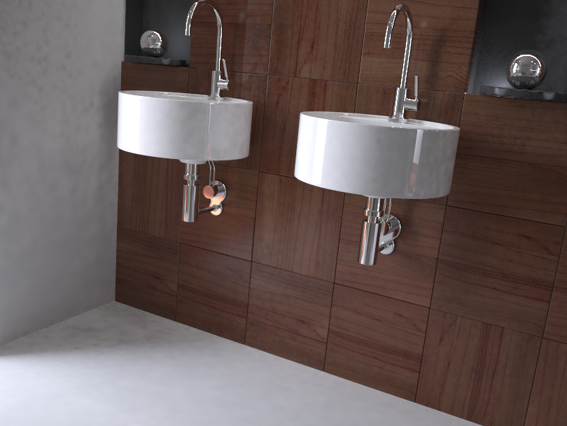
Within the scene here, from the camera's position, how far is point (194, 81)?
216 centimetres

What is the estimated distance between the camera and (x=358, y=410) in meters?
1.87

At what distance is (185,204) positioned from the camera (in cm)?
203

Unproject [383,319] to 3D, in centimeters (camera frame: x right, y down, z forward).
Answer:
(32, 34, 195)

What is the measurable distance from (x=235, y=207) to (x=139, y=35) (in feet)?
2.60

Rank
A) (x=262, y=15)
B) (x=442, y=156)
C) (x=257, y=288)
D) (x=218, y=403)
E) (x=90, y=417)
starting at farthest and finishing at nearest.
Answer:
(x=257, y=288), (x=262, y=15), (x=218, y=403), (x=90, y=417), (x=442, y=156)

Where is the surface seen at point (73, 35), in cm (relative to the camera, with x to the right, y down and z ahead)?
(-71, -60, 208)

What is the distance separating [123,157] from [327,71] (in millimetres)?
904

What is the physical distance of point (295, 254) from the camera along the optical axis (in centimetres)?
207

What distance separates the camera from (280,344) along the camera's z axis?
2.16m

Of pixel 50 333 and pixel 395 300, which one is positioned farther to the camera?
pixel 50 333

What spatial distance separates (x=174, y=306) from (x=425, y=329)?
0.97 m

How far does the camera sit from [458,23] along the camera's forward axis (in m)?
1.72

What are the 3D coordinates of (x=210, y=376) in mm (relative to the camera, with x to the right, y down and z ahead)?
(-236, 526, 1982)

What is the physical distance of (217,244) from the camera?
222cm

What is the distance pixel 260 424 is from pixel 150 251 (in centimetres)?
90

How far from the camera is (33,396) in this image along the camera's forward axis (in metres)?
1.76

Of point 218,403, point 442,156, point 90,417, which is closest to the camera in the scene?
point 442,156

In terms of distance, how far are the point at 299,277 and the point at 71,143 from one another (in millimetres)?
923

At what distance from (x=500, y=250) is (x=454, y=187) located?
216 mm

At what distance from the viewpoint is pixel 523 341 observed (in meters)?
1.76

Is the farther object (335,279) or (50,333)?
(50,333)

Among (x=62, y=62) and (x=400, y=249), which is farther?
(x=62, y=62)
